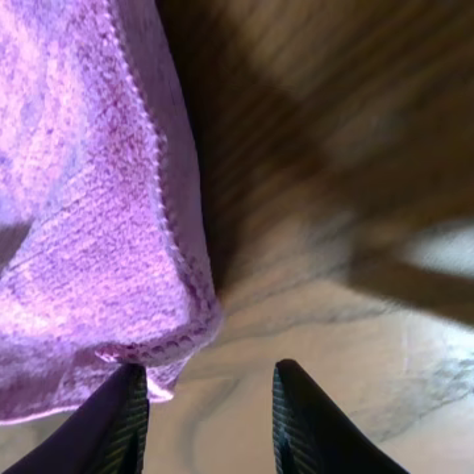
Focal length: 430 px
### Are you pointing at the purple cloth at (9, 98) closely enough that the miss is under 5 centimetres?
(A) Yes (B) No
B

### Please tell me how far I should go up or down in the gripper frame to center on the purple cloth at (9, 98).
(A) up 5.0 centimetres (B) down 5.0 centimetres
A

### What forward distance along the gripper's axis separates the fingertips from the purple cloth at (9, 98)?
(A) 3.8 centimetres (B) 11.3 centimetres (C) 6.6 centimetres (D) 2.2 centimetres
B

